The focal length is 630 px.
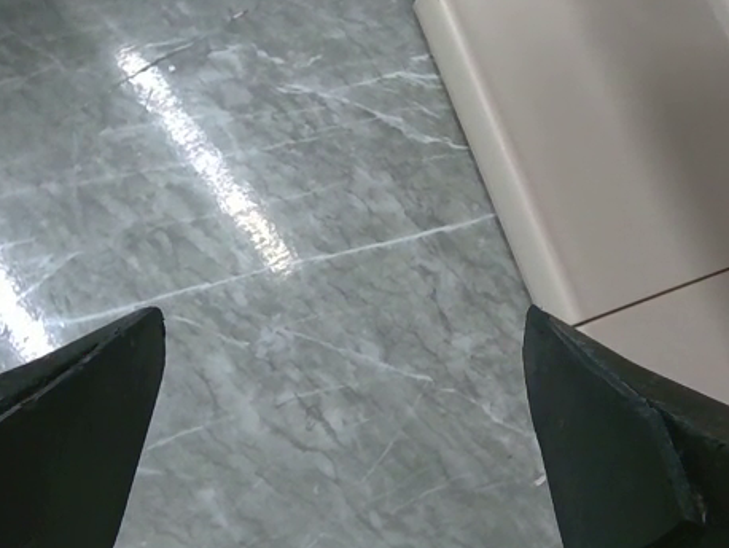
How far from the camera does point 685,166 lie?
383mm

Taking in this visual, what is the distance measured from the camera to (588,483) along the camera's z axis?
10.7 cm

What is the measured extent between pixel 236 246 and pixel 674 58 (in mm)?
304

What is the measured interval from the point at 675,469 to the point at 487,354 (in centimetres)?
29.6

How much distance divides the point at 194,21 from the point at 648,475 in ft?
1.273

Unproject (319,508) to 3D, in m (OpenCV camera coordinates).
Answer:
(-0.025, 0.126, 0.342)

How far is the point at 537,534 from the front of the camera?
0.353 metres

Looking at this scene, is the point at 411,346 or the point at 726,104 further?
the point at 726,104

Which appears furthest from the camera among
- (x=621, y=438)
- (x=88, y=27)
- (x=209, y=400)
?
(x=88, y=27)

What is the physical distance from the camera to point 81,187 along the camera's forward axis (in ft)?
1.184

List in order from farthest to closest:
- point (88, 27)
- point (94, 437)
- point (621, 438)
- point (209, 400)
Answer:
point (88, 27)
point (209, 400)
point (94, 437)
point (621, 438)

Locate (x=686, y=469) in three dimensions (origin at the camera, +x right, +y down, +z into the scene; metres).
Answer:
(0.038, 0.023, 0.074)

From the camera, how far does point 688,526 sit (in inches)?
2.90

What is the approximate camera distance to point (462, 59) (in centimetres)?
38.1

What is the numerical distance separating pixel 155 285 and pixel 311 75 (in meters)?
0.162

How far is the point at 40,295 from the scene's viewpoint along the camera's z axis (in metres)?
0.347

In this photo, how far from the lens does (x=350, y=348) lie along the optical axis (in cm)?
36.1

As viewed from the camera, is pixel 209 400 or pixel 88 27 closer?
pixel 209 400

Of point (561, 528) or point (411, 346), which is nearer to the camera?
point (561, 528)

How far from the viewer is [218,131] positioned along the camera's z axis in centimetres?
37.8

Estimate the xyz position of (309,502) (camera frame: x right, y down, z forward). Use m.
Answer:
(-0.030, 0.123, 0.342)

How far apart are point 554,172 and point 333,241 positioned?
0.138m

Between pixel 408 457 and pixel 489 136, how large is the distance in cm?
19.3
